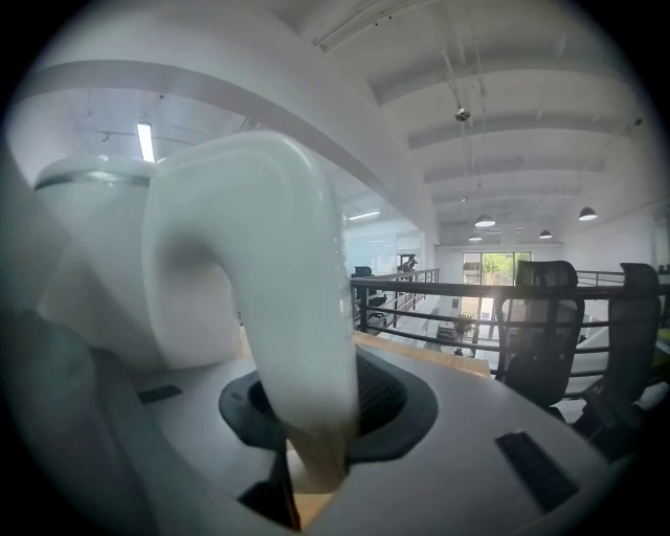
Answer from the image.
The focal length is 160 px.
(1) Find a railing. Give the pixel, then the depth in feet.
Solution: 471,293, 3 feet
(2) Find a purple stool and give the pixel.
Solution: I'd need a view that shows the purple stool, and this one doesn't.
